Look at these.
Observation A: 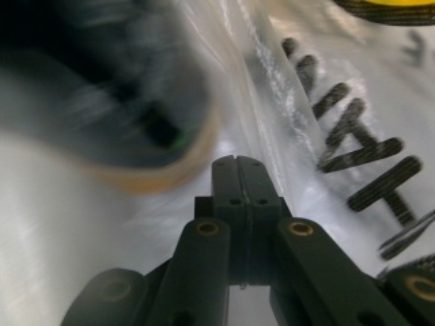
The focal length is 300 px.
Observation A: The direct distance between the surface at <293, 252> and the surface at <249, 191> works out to one inch.
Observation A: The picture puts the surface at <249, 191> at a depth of three inches.
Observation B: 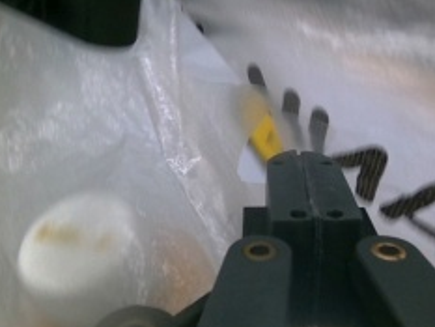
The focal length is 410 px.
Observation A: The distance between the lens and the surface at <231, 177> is four inches.
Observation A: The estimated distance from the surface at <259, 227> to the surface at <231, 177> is one inch.
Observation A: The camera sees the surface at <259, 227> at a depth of three inches.
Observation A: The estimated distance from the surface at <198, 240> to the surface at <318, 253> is one inch.
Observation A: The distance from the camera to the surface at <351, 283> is two inches.
